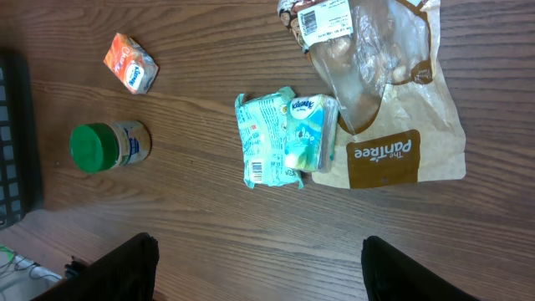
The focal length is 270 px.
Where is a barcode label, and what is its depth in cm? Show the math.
Position in the image: (257, 164)
Opposite edges: (256, 160), (256, 182)
Apparent size = 182 - 160 = 22 px
Actual size ≈ 2.8 cm
Distance from the camera = focal length × actual size / apparent size = 270 × 2.8 / 22 = 34.4 cm
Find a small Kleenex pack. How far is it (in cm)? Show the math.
Position in the image: (313, 115)
Opposite edges: (307, 171), (314, 96)
Apparent size = √((314 - 307)² + (171 - 96)²) = 75 px
Actual size ≈ 7.4 cm
Distance from the camera = focal length × actual size / apparent size = 270 × 7.4 / 75 = 26.6 cm
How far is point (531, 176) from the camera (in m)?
0.248
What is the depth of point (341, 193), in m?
0.320
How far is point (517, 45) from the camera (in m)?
0.237
